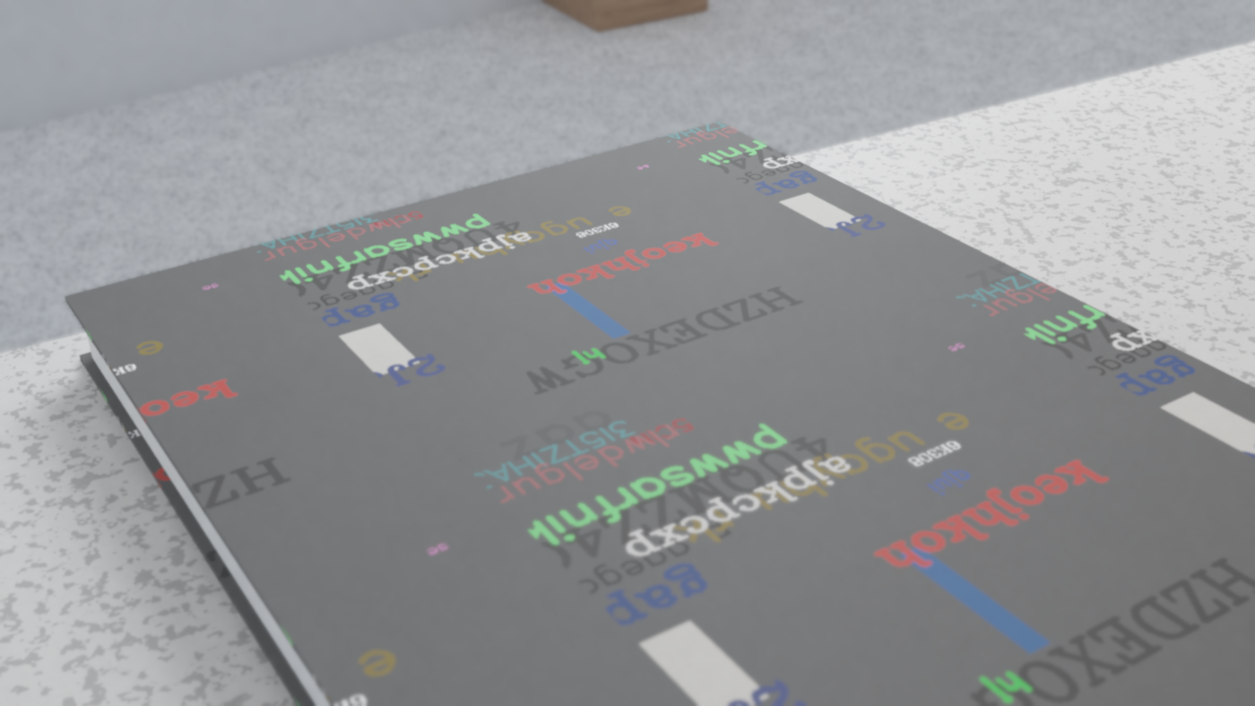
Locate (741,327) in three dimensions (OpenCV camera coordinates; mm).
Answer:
(16, -4, 202)

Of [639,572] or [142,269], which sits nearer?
[639,572]

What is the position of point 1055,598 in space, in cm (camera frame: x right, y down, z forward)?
(4.4, 2.5, 15.0)

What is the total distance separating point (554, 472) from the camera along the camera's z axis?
172mm

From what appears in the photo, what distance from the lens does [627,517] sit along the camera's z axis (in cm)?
16.4

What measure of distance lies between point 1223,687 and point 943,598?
28 mm

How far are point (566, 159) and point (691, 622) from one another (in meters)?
2.10

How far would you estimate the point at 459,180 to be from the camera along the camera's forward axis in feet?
7.08

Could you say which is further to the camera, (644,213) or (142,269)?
(142,269)

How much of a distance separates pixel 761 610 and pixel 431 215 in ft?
0.36

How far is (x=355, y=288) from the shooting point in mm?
215

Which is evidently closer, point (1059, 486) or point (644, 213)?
point (1059, 486)

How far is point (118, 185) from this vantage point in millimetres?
2180

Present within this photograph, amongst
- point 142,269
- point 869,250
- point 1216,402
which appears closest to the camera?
point 1216,402

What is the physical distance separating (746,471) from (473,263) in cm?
6.9

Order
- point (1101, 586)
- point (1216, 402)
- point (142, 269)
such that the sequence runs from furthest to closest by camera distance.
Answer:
1. point (142, 269)
2. point (1216, 402)
3. point (1101, 586)

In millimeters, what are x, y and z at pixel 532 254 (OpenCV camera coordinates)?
(-15, -15, 224)

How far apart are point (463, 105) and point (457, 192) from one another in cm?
223.8

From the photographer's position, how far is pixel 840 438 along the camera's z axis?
177 millimetres

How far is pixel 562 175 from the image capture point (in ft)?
0.82

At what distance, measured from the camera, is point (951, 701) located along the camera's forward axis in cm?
13.7

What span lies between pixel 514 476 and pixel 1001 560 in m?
0.06

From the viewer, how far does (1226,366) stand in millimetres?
210
